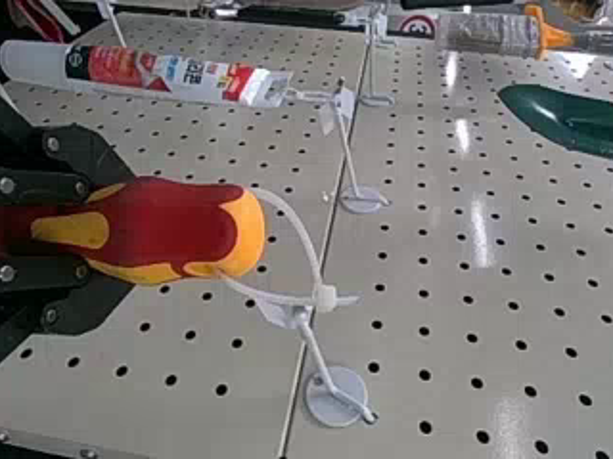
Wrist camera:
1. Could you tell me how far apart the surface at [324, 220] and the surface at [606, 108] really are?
approximately 21 cm
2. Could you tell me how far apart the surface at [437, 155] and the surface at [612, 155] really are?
approximately 16 cm
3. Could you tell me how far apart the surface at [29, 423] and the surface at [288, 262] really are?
approximately 17 cm
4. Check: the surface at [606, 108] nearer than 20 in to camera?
yes
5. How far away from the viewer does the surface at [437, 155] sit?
approximately 38 cm
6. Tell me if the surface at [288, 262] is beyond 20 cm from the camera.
yes
